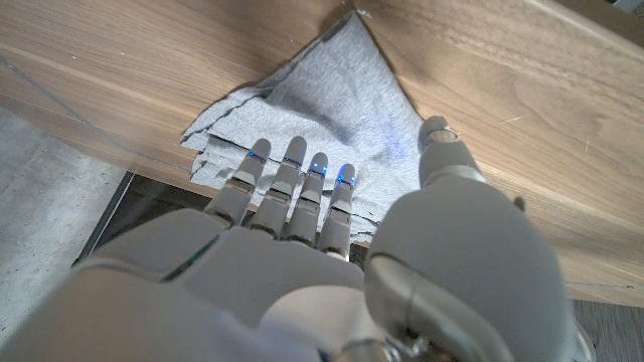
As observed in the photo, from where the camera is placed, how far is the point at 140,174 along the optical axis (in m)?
0.686

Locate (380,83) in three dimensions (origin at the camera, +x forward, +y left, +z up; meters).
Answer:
(0.155, -0.044, 0.066)

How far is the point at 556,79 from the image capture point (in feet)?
0.428

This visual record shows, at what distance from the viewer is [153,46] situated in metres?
0.189

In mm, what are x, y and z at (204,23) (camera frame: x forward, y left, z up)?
(157, 80, 106)

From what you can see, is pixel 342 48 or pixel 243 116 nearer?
pixel 342 48

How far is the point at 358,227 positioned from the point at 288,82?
1.255 feet

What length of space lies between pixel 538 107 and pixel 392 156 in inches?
4.16

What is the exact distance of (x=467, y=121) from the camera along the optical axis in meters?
0.174

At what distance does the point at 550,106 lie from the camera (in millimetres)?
145

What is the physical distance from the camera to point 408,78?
155 millimetres

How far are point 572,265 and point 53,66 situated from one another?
32.45 inches

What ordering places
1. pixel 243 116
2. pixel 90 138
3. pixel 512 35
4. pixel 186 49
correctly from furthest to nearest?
pixel 90 138
pixel 243 116
pixel 186 49
pixel 512 35

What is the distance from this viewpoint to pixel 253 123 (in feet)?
0.798

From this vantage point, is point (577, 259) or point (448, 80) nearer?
point (448, 80)

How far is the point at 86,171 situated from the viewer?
649 millimetres

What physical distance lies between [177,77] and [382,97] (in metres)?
0.196

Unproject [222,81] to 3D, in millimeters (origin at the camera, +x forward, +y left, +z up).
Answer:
(207, 88, 90)

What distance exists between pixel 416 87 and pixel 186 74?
20.3 centimetres

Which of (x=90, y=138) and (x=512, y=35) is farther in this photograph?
(x=90, y=138)

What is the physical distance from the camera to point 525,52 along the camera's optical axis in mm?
122

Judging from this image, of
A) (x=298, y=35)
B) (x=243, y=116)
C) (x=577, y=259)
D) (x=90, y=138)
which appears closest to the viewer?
(x=298, y=35)

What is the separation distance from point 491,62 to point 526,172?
133 mm
